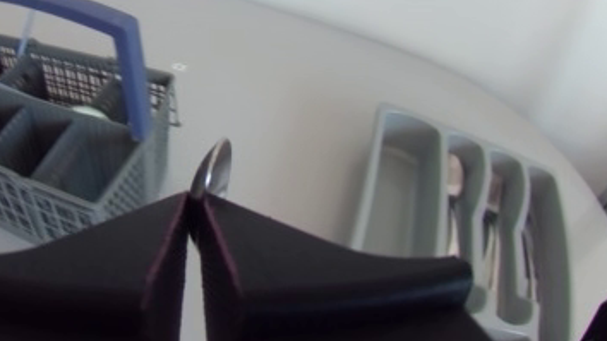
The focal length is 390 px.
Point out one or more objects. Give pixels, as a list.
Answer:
- spoon [213, 167]

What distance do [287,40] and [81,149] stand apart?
1.445ft

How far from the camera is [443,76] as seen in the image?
0.670 m

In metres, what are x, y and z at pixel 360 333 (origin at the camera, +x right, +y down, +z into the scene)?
(0.008, 0.021, 0.047)

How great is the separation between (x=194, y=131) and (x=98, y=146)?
173 mm

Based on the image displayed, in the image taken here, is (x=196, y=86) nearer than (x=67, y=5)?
No

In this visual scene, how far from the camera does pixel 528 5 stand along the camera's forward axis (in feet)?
1.917

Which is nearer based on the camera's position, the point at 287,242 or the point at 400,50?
the point at 287,242

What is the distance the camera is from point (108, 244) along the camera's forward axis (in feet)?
0.191

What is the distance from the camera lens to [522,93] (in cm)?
70.6

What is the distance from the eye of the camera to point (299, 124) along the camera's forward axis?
0.491 m

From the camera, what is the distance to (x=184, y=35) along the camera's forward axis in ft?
1.856

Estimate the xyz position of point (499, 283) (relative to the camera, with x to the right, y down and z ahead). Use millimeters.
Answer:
(228, 134, 392)

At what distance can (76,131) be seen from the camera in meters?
0.258

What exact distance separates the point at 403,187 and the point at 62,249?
1.429 ft

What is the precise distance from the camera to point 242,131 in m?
0.458

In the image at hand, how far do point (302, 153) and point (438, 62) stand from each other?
405 mm

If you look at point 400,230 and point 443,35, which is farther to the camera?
point 443,35
